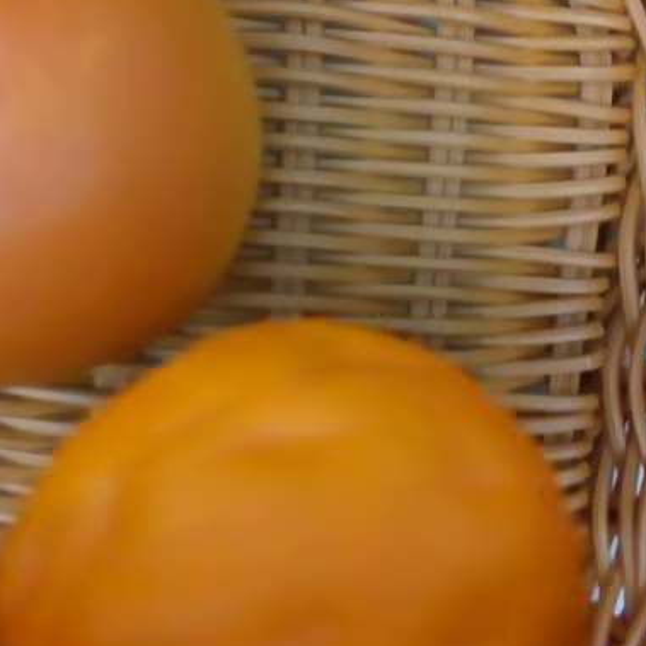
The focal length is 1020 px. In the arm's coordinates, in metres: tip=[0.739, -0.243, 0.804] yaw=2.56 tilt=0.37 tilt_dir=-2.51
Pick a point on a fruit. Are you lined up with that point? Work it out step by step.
Fruit: at (208, 580)
Where the gripper would land: (309, 558)
Error right in the image ≈ -0.013 m
Error up in the image ≈ 0.001 m
Image right, in the arm's axes = (cos(yaw), sin(yaw)) = (cos(2.56), sin(2.56)) = (-0.836, 0.549)
Image up, in the arm's axes = (-sin(yaw), cos(yaw)) = (-0.549, -0.836)
Move = error right × image right + error up × image up = -0.013 × (-0.836, 0.549) + 0.001 × (-0.549, -0.836) = (0.010, -0.008) m
New position = tip + move = (0.739, -0.243) + (0.010, -0.008) = (0.749, -0.251) m
Length of the move = √(0.010² + (-0.008)²) = 0.013 m
Lined up (within 0.02 m)? 0.013 < 0.02, so yes
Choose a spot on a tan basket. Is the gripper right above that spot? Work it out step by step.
Tan basket: at (537, 86)
Where the gripper would land: (309, 558)
Error right in the image ≈ 0.048 m
Error up in the image ≈ 0.063 m
Image right, in the arm's axes = (cos(yaw), sin(yaw)) = (cos(2.56), sin(2.56)) = (-0.836, 0.549)
Image up, in the arm's axes = (-sin(yaw), cos(yaw)) = (-0.549, -0.836)
Move = error right × image right + error up × image up = 0.048 × (-0.836, 0.549) + 0.063 × (-0.549, -0.836) = (-0.075, -0.026) m
New position = tip + move = (0.739, -0.243) + (-0.075, -0.026) = (0.664, -0.269) m
Length of the move = √((-0.075)² + (-0.026)²) = 0.079 m
Lined up (within 0.02 m)? 0.079 ≥ 0.02, so no
